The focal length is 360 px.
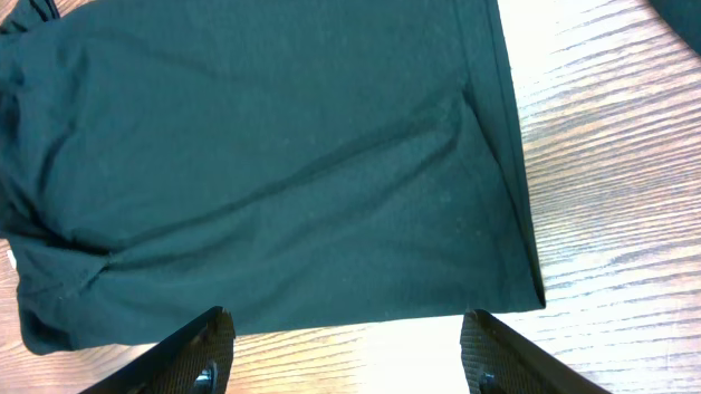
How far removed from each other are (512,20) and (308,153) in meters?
0.166

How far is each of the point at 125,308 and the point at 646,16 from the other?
0.527m

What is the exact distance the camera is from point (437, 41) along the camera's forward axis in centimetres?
23.4

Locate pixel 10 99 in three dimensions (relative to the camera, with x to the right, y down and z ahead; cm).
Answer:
(-38.1, -10.9, 39.7)

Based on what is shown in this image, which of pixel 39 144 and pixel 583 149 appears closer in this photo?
pixel 583 149

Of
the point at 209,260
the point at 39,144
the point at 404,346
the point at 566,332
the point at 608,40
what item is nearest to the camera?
the point at 608,40

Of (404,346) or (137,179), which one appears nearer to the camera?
(404,346)

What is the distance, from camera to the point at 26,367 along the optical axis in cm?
56.4

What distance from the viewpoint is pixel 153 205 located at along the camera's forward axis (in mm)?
365

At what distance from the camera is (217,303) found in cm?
36.7

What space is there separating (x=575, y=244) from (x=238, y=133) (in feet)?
0.878

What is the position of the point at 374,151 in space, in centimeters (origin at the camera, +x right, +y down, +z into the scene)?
(1.8, -3.4, 27.0)

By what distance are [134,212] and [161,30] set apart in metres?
0.186

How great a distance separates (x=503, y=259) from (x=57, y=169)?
47.0 cm

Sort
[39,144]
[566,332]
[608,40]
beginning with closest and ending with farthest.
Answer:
1. [608,40]
2. [566,332]
3. [39,144]

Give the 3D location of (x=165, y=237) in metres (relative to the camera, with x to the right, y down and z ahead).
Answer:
(-0.190, 0.041, 0.368)

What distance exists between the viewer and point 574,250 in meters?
0.241

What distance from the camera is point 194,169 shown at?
334 millimetres

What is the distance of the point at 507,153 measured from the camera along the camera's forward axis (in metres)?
0.238

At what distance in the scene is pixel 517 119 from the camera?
9.09 inches

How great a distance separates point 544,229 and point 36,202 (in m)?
0.544

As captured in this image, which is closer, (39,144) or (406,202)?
(406,202)

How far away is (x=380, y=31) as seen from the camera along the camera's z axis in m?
0.245
